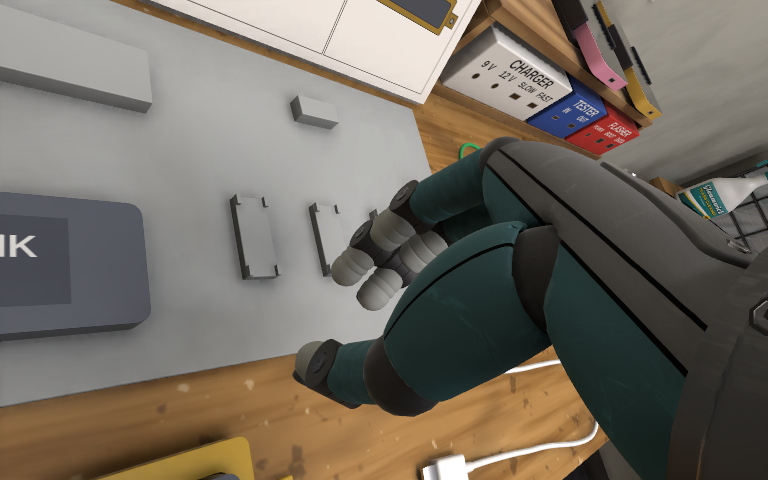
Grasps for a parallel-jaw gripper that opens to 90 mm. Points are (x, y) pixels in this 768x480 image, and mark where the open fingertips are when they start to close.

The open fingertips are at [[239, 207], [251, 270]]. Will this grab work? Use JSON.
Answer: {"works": false, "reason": "too_narrow"}

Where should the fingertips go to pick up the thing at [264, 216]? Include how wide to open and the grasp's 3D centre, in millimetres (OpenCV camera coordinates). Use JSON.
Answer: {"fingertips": [[211, 238], [287, 239]], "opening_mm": 40, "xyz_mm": [-62, 0, 216]}

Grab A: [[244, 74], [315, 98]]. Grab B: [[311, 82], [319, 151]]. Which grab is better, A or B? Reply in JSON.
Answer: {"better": "B", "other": "slips"}

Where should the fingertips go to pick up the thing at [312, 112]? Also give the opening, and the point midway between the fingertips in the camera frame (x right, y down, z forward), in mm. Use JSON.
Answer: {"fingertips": [[306, 89], [318, 141]], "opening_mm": 36, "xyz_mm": [-43, -76, 276]}

